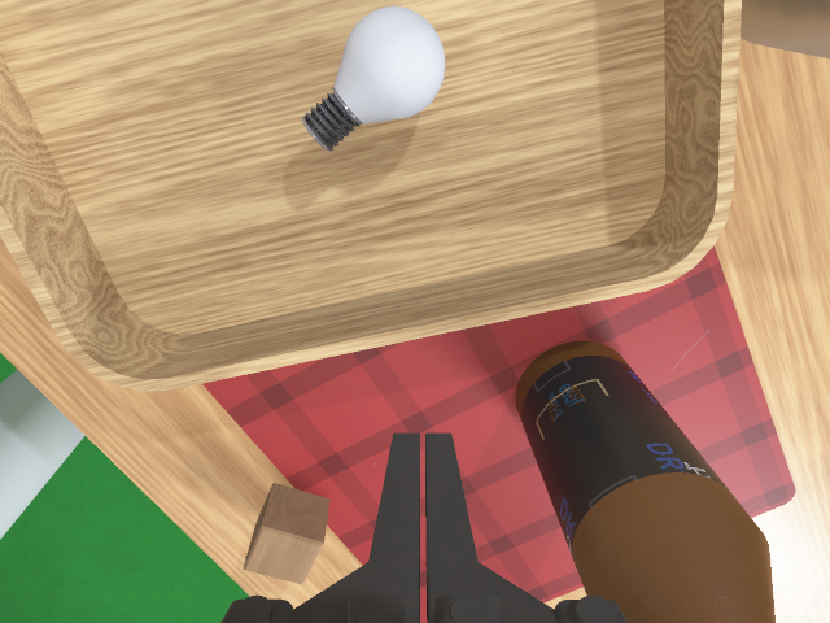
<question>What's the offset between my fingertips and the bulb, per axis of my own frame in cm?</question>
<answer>1.4 left, 7.6 up, 10.6 forward</answer>
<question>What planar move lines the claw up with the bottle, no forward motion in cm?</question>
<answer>7.3 right, 5.5 down</answer>
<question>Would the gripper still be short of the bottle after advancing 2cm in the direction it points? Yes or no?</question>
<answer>yes</answer>
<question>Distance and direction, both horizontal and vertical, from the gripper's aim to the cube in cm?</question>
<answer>6.7 left, 13.8 down</answer>
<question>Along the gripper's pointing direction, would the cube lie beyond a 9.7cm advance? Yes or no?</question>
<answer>yes</answer>
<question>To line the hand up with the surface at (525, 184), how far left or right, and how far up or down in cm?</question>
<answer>4.5 right, 3.4 up</answer>
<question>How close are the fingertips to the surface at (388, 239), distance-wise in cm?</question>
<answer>14.8</answer>
